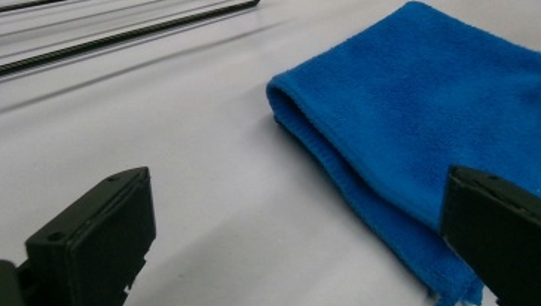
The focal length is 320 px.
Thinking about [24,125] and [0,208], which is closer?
[0,208]

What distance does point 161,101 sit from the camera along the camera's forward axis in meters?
0.177

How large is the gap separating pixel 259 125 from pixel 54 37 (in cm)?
13.4

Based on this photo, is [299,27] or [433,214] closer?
[433,214]

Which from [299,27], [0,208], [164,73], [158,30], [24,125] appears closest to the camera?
[0,208]

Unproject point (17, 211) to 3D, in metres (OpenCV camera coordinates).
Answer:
(-0.104, 0.024, 0.129)

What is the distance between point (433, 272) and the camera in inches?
5.48

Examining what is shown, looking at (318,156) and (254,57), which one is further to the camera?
(254,57)

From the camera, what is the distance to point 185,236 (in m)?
0.136

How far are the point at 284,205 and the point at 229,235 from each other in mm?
30

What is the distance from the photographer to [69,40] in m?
0.190

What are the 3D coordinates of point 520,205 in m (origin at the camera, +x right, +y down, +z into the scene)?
(0.053, 0.011, 0.069)

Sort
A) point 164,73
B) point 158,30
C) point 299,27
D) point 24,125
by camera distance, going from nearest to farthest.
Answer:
point 24,125
point 164,73
point 158,30
point 299,27

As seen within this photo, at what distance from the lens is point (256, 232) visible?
0.143m

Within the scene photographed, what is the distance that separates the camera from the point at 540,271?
0.064m

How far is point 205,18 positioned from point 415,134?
0.519 feet

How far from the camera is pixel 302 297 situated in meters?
0.131

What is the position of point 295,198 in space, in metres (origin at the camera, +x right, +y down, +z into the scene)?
(0.012, 0.022, 0.157)

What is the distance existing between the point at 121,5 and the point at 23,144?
0.400 ft

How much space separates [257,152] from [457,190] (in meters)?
0.103

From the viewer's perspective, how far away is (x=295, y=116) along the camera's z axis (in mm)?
174

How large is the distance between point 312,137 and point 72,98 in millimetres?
128

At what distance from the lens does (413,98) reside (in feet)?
0.632
